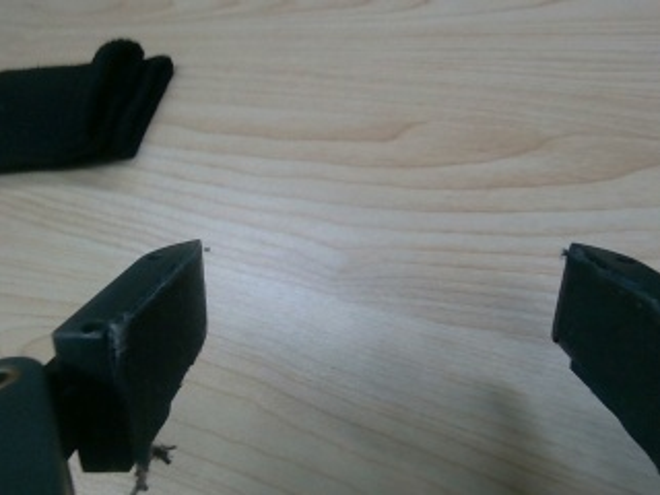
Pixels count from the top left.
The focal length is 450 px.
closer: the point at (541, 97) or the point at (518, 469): The point at (518, 469)
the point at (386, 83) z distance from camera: 203 mm
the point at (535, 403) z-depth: 116 mm
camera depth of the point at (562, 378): 119 mm
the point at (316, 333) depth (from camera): 139 mm
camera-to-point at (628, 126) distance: 164 mm
